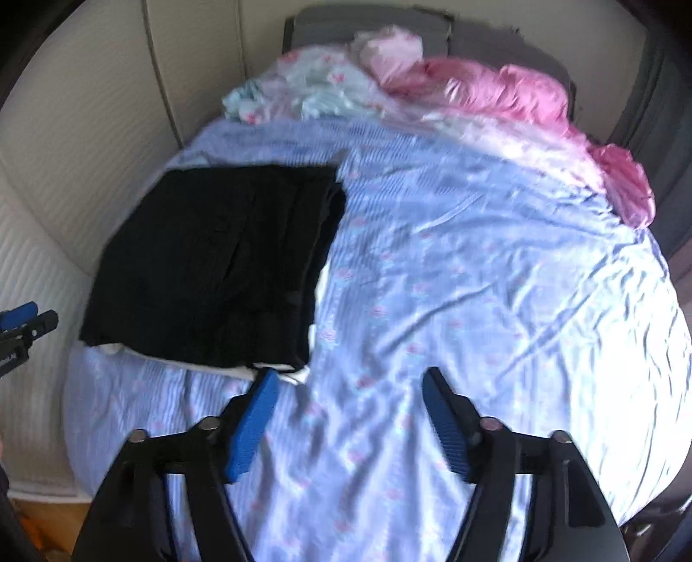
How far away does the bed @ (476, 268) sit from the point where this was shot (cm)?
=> 35.8
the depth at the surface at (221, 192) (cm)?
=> 29.1
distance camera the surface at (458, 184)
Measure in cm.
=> 40.6
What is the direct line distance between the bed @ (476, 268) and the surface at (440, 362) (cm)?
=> 15.5
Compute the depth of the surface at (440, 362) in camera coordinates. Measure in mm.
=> 298
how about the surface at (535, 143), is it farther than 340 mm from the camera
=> Yes
